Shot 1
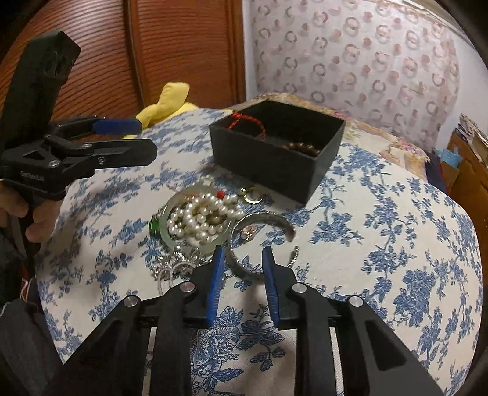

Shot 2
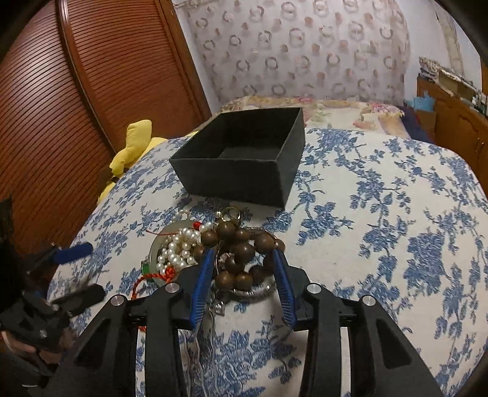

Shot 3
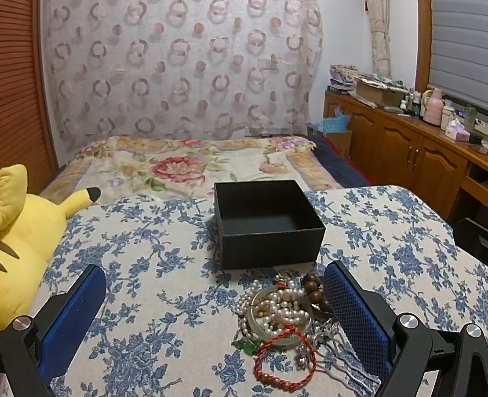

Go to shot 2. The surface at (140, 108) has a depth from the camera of 81 cm.
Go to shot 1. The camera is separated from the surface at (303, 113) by 24 cm.
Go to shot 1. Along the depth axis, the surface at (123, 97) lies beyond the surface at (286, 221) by 47 cm.
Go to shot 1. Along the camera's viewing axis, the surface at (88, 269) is 14 cm out.
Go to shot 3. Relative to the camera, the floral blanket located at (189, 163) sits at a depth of 130 cm.
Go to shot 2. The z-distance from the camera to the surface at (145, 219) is 23 cm.
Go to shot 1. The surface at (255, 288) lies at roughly 13 cm from the camera.
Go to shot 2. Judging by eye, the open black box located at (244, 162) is 16 cm from the camera.
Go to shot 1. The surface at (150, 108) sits 53 cm from the camera.
